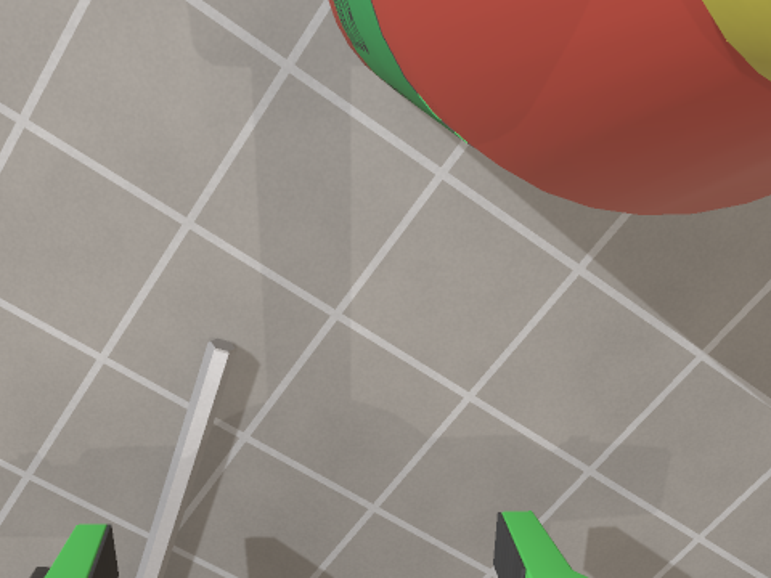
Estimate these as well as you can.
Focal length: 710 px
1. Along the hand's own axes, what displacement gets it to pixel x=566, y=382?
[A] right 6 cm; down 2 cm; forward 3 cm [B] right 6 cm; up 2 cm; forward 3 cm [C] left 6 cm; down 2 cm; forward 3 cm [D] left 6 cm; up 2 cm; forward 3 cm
B
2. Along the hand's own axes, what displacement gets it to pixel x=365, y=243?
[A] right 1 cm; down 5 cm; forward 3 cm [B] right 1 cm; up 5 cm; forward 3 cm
B
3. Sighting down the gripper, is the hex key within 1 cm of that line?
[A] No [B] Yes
A
